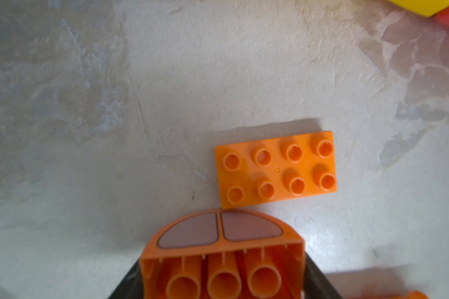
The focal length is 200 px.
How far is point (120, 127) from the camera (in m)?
0.107
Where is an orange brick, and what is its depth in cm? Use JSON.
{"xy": [283, 168], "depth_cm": 10.4}
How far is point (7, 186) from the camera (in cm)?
10.5
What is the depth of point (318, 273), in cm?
7.4
